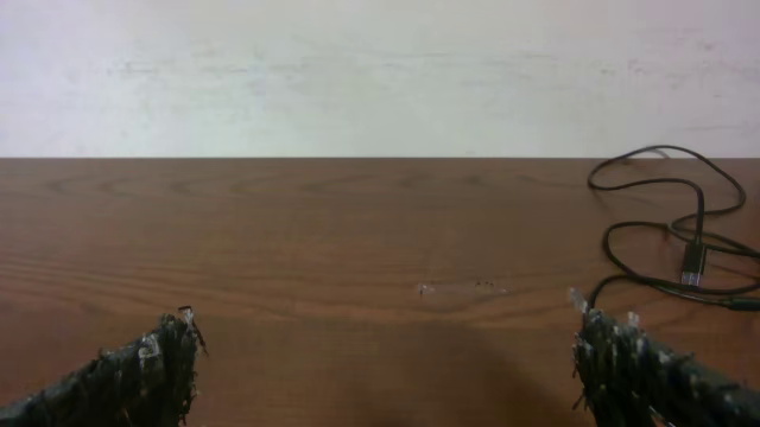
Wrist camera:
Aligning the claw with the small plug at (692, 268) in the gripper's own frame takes 30 cm to the right and 13 cm down.
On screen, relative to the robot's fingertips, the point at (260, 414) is lower.
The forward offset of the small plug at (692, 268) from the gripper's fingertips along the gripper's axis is 24 cm.
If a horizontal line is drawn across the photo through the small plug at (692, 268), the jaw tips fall below it.
